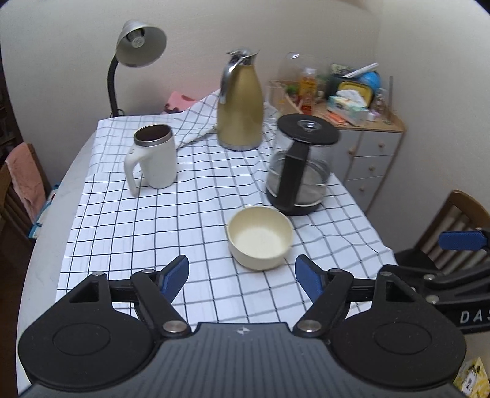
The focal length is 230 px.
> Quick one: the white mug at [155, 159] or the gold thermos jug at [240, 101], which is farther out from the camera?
The gold thermos jug.
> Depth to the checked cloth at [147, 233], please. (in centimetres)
42.9 cm.
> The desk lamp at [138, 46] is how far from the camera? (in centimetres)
46.5 cm.
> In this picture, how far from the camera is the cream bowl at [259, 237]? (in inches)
17.0 in.
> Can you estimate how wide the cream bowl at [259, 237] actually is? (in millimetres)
115 mm.
